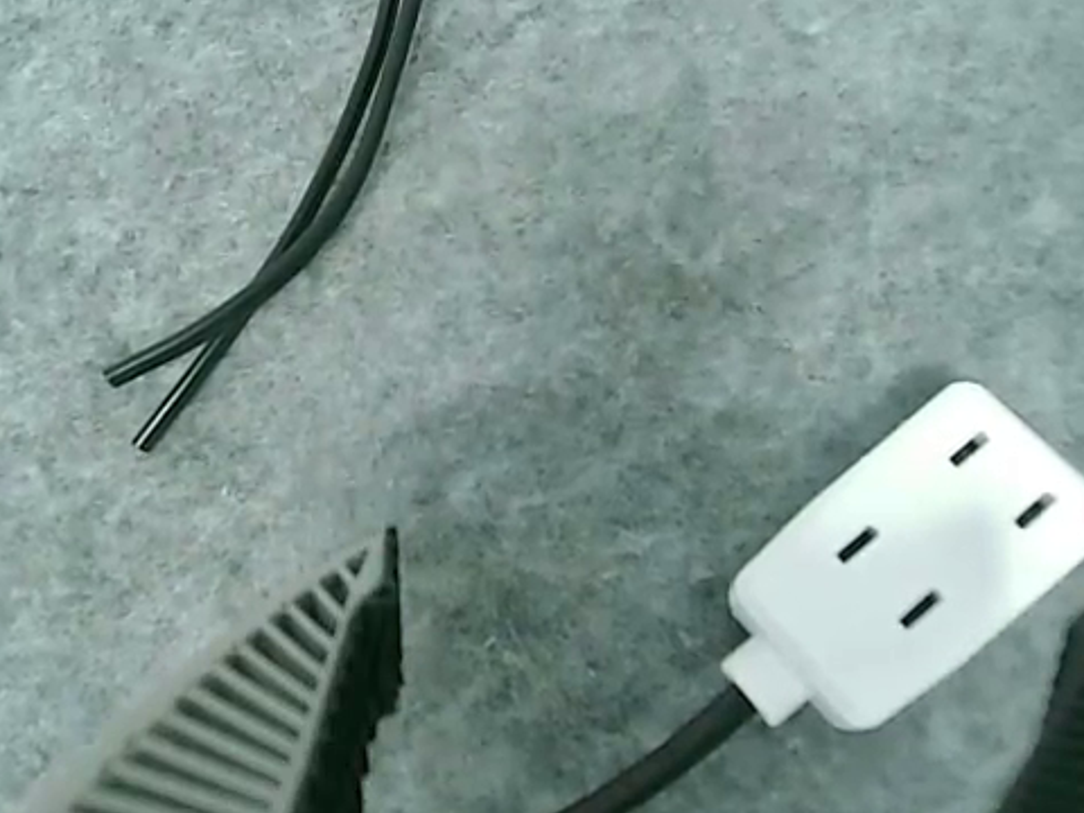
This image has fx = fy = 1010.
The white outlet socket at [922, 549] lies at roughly 0.146 m from the camera.
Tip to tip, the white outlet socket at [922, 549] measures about 0.050 m.
